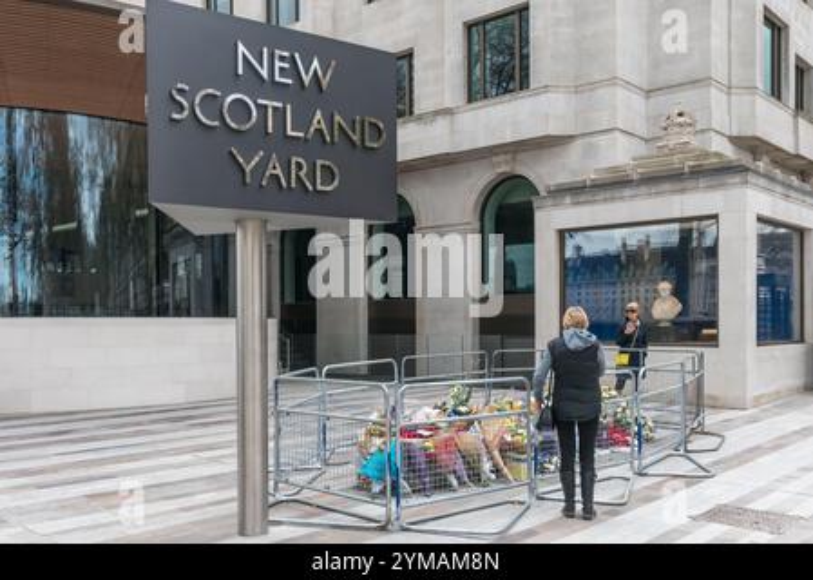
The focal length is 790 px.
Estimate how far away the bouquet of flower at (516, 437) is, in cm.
820.3
